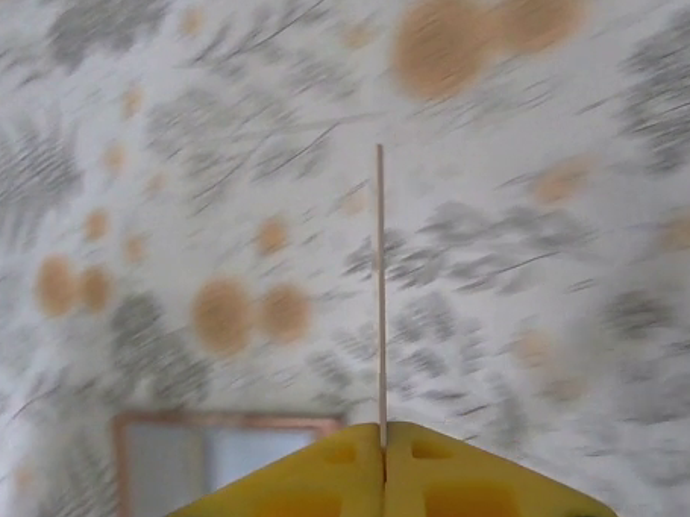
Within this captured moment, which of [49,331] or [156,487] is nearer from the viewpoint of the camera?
[156,487]

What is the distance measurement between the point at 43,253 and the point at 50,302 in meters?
0.03

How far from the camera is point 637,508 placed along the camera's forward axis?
205 millimetres

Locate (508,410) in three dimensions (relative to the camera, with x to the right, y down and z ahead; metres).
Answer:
(0.064, 0.059, 0.230)

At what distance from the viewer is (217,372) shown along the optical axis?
1.031ft

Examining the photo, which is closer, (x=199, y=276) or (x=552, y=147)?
(x=552, y=147)

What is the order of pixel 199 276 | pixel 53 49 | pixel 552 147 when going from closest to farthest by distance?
pixel 552 147 < pixel 199 276 < pixel 53 49

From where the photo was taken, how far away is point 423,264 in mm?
250

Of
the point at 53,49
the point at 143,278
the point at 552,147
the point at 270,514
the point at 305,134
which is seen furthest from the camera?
the point at 53,49

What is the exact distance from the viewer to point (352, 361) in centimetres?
26.9

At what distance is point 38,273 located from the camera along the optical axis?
40.3 centimetres

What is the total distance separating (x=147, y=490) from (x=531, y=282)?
9.80 inches

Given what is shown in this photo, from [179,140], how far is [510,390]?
0.22m

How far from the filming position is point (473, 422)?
0.24 m

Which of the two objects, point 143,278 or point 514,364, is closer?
point 514,364

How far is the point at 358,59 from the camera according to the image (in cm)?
26.6

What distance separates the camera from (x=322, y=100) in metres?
0.28

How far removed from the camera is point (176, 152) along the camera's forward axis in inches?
13.02

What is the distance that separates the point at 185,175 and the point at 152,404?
0.426 feet

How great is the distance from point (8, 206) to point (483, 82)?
0.35 metres

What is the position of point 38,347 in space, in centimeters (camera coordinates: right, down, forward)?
(-20.2, 5.9, 40.2)

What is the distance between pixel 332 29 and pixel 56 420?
30.0cm

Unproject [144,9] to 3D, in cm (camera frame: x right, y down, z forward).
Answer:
(-11.8, -14.6, 34.6)
